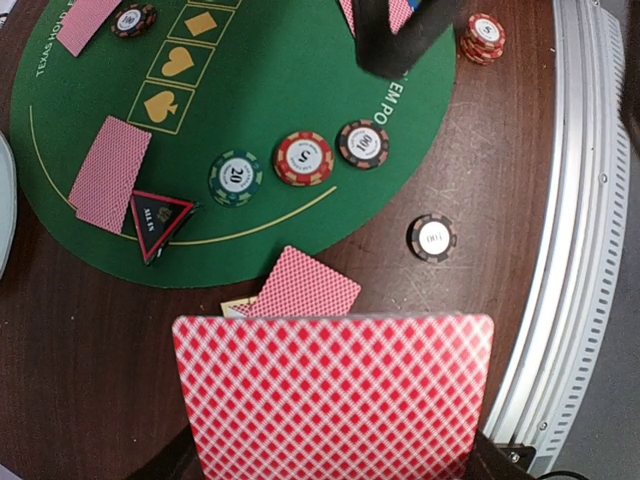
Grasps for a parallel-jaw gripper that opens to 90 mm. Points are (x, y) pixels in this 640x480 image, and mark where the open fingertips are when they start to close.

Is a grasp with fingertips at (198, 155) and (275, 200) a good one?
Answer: Yes

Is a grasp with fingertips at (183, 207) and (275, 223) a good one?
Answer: No

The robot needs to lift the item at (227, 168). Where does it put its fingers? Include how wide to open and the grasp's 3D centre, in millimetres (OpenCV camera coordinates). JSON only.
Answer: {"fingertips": [[221, 215], [252, 146]], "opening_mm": 61, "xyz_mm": [-73, -55, 255]}

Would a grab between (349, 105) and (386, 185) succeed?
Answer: Yes

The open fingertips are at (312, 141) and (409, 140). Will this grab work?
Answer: No

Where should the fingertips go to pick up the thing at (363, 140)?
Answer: [[338, 113], [391, 180]]

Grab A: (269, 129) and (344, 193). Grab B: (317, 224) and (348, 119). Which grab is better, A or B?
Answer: A

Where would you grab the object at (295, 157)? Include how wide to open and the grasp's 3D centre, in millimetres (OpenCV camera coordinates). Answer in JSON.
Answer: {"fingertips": [[296, 113], [315, 213]], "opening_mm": 83, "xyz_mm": [-18, -69, 258]}

